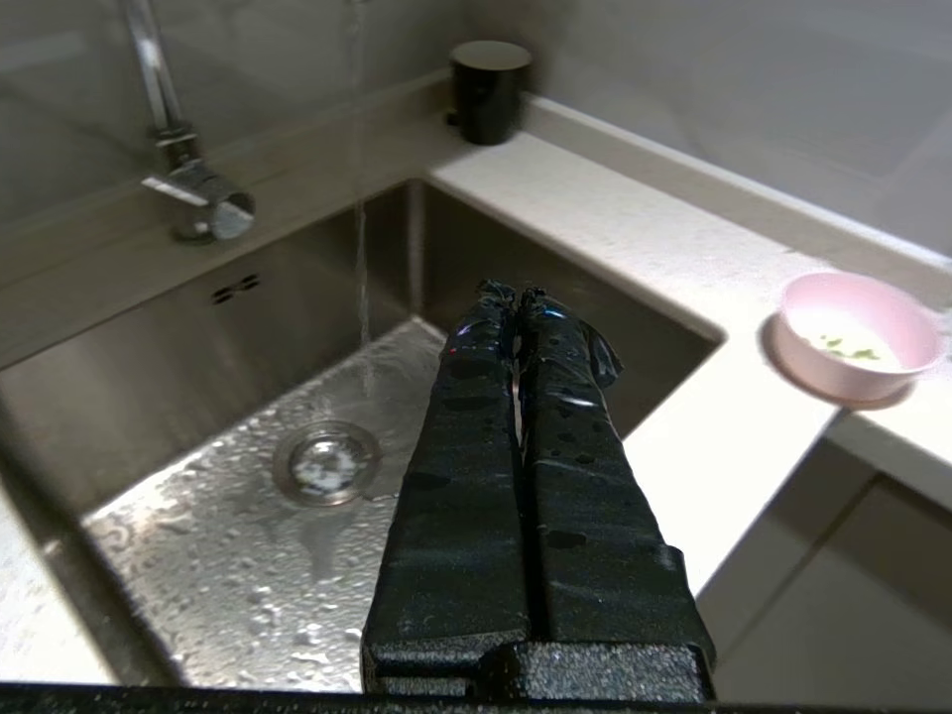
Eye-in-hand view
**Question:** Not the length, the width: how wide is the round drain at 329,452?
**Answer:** I'd say 112 mm.

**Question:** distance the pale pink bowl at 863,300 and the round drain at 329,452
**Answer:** The distance is about 537 mm.

